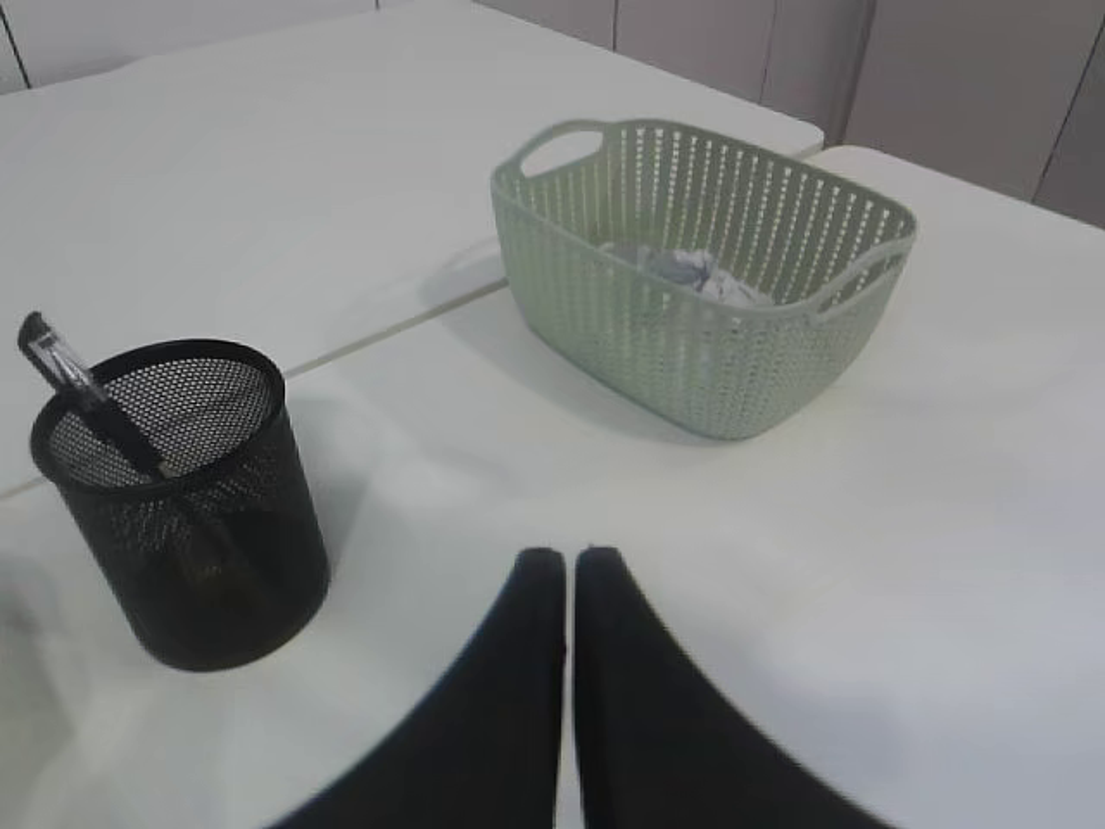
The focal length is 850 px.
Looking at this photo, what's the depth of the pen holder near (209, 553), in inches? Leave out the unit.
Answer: 11.7
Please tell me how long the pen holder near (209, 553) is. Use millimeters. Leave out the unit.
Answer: 127
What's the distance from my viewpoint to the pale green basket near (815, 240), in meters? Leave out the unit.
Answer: 0.490
